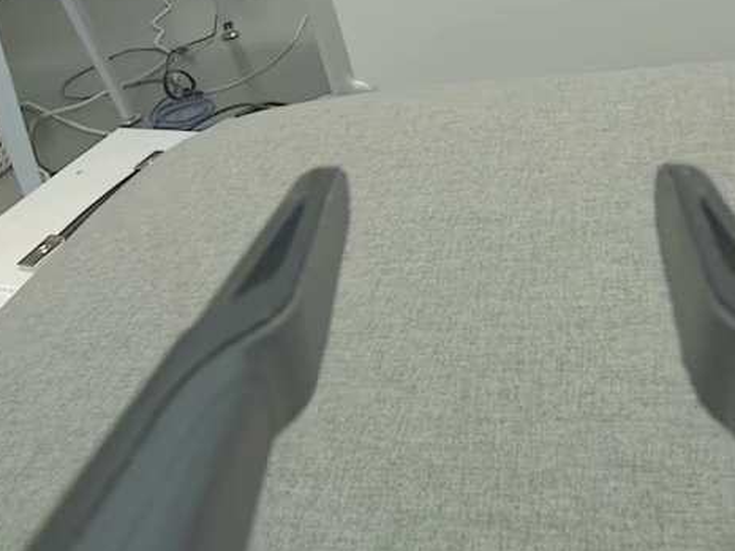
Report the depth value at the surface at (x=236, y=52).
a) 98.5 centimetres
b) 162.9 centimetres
b
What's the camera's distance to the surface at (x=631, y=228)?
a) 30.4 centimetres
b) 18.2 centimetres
a
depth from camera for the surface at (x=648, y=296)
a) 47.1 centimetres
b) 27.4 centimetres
b
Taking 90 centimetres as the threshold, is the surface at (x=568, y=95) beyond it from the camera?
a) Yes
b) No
b
